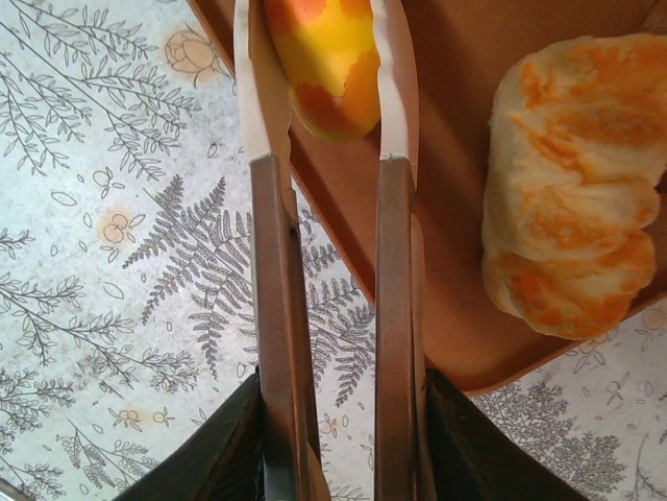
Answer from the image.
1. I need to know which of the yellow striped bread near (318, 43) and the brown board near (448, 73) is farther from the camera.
brown board
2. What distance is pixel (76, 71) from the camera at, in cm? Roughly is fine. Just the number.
16
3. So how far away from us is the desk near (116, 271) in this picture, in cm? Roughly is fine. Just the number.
18
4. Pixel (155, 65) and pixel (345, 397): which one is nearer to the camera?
pixel (155, 65)
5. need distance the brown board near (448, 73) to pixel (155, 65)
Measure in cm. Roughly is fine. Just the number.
12
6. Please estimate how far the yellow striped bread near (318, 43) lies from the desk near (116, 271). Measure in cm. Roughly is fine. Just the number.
13
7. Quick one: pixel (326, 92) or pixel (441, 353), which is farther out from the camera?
pixel (441, 353)
